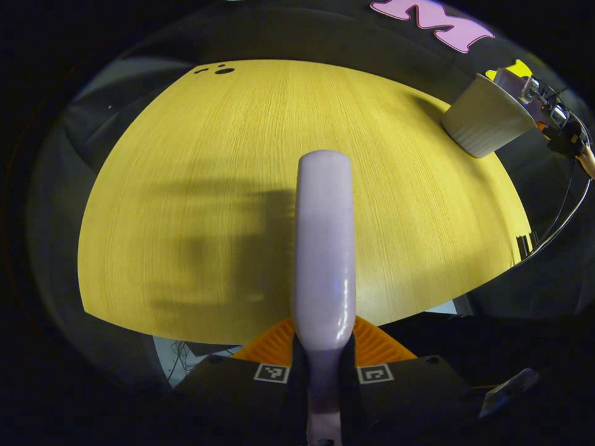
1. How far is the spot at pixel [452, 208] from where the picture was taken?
0.273 m
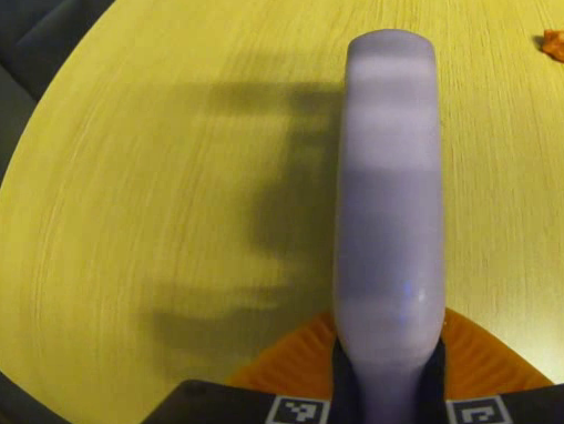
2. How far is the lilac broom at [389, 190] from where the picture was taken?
0.110 m
